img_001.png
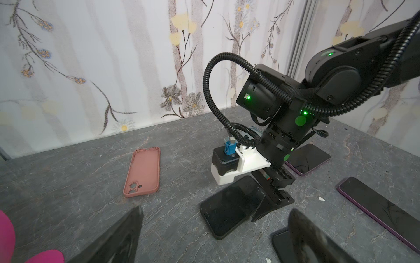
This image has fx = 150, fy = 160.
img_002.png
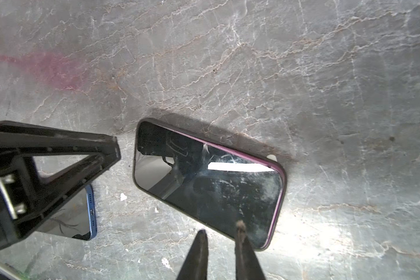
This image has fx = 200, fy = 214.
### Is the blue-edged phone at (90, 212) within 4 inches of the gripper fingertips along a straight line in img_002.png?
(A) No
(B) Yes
A

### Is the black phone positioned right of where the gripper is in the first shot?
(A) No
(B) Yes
B

